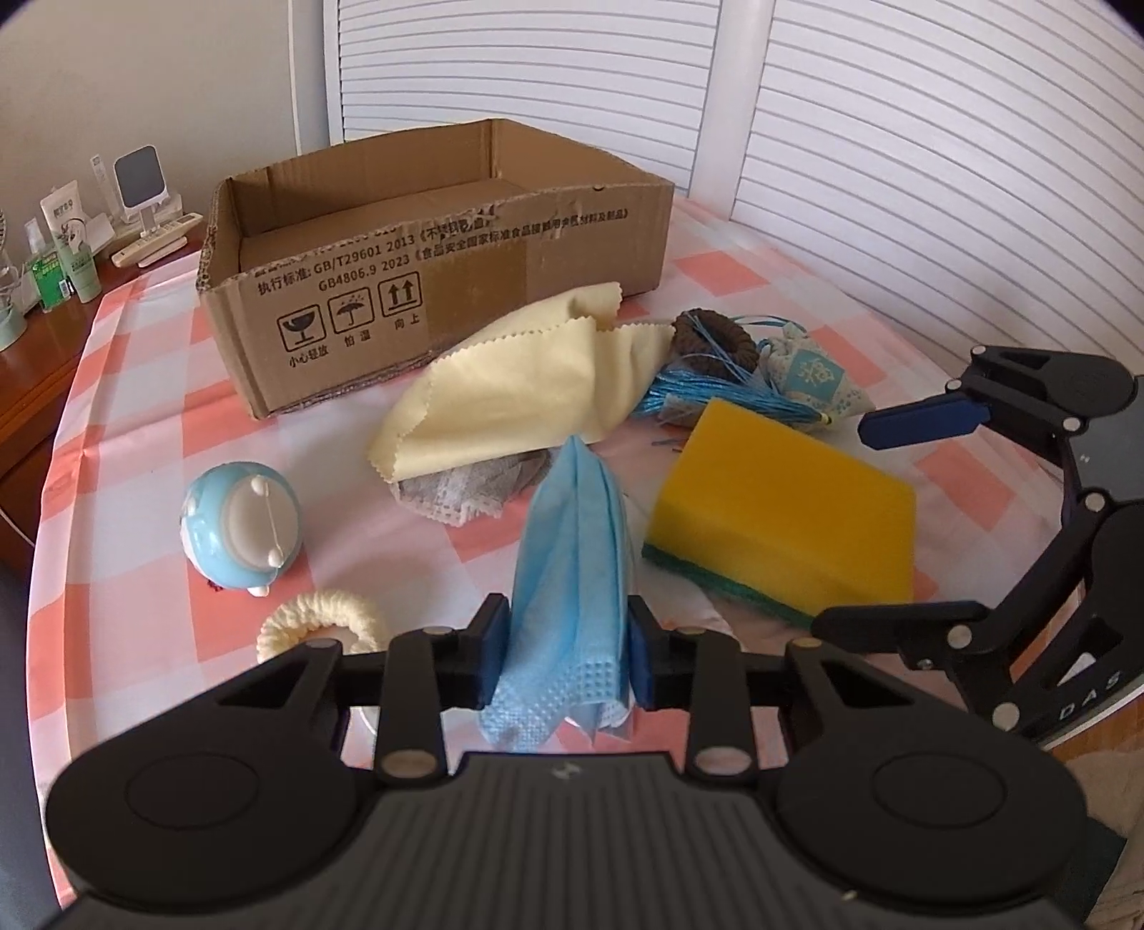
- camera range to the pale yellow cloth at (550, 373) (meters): 0.209
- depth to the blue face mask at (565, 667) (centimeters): 12.7
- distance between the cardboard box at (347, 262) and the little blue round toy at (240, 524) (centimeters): 11.8
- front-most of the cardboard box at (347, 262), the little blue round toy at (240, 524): little blue round toy
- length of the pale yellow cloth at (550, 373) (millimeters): 125
